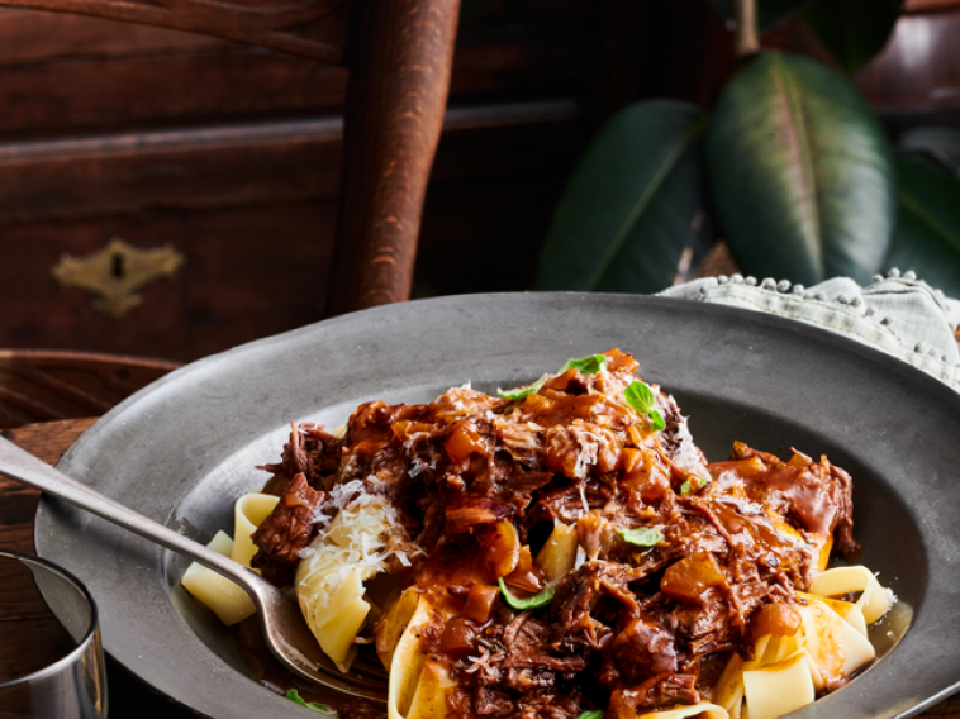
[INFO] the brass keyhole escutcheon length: 0.08 m
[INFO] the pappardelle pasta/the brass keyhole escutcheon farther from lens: the brass keyhole escutcheon
